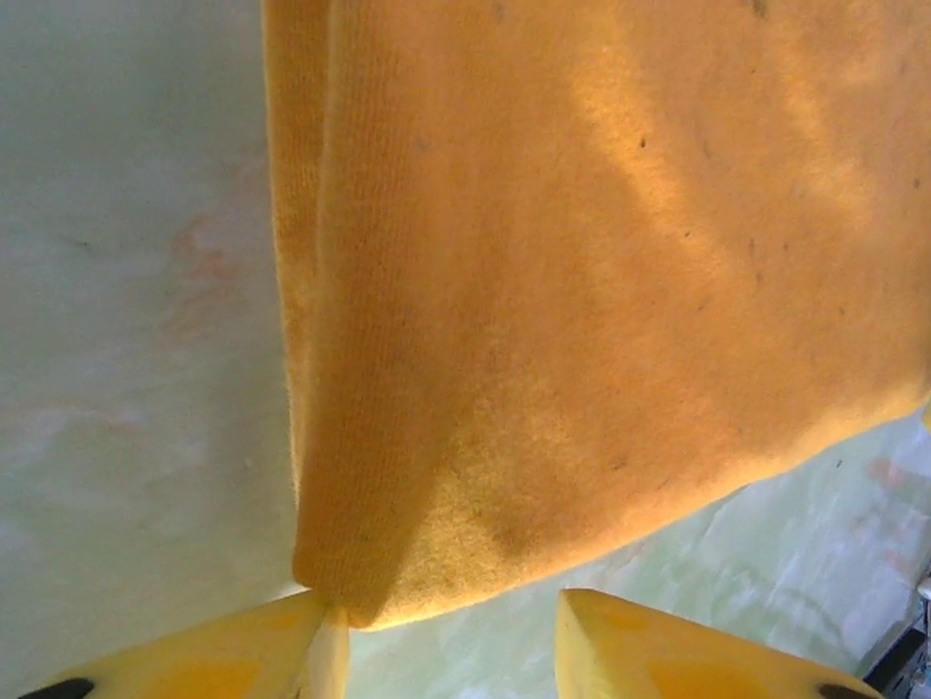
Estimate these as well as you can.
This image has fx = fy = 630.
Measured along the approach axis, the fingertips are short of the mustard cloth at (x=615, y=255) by 3 cm.
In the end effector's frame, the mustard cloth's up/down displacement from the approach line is 4 cm up.
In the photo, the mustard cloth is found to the right of the gripper.
